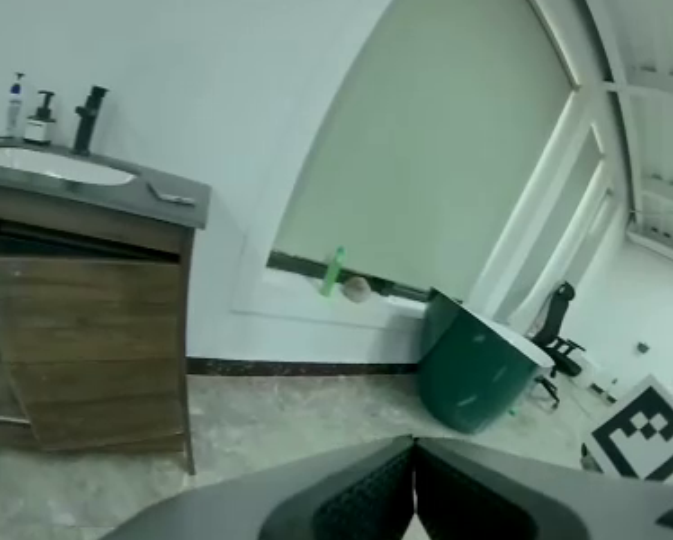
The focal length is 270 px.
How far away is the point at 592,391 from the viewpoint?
2757 millimetres

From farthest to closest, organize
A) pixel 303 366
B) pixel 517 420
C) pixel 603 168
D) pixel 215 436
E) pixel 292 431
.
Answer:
pixel 603 168 > pixel 517 420 > pixel 303 366 > pixel 292 431 > pixel 215 436

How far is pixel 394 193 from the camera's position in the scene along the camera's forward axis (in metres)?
1.389

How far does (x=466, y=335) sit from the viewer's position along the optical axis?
111.0cm

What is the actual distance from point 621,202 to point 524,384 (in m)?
3.425

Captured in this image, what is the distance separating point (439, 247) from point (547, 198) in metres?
1.040

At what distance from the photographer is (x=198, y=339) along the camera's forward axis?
3.624 feet

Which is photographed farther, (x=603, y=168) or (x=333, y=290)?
(x=603, y=168)

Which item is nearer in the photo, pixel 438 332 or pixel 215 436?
pixel 215 436

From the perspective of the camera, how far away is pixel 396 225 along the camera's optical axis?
147.8 cm

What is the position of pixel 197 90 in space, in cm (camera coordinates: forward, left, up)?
(78.9, 45.5, 55.6)

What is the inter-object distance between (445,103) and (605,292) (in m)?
4.368

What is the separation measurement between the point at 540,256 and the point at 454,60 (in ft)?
6.587

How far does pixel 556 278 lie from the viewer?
2.275m

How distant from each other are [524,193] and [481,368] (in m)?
1.510

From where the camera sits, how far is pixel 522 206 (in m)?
1.790

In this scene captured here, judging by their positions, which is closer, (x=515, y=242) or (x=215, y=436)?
(x=215, y=436)

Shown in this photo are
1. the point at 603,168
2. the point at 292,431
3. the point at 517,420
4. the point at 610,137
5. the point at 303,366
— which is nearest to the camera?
the point at 292,431

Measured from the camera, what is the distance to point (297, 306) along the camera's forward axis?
1238mm

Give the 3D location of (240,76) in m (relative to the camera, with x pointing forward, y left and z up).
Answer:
(0.815, 0.332, 0.616)

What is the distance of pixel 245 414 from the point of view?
3.433 ft

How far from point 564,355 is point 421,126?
103.33 inches

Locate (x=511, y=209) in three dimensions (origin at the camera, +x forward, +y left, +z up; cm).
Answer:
(179.9, -130.9, 50.8)
